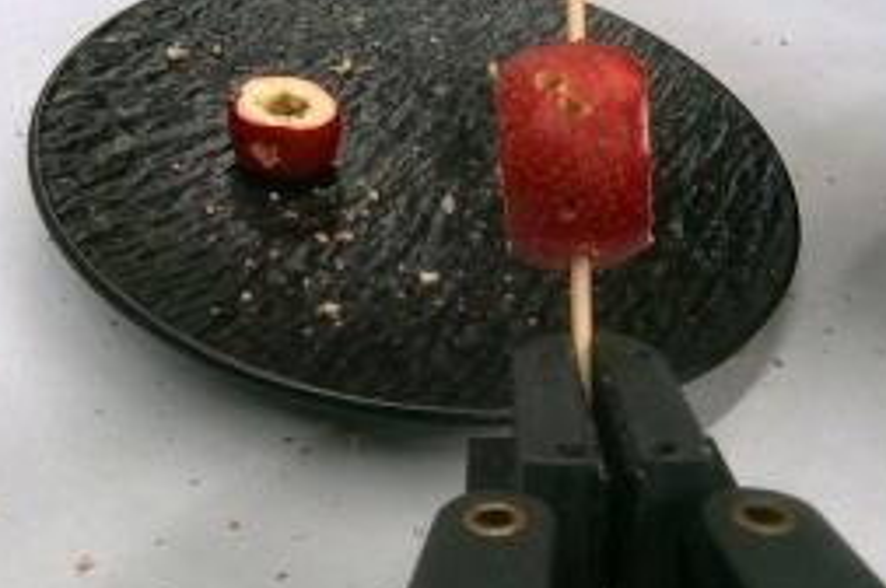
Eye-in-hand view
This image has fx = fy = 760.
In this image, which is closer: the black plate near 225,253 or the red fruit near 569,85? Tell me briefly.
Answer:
The red fruit is nearer.
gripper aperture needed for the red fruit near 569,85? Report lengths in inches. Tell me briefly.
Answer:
Just about 0.7 inches.
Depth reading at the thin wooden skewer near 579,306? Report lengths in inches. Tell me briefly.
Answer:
The thin wooden skewer near 579,306 sits about 3.9 inches away.
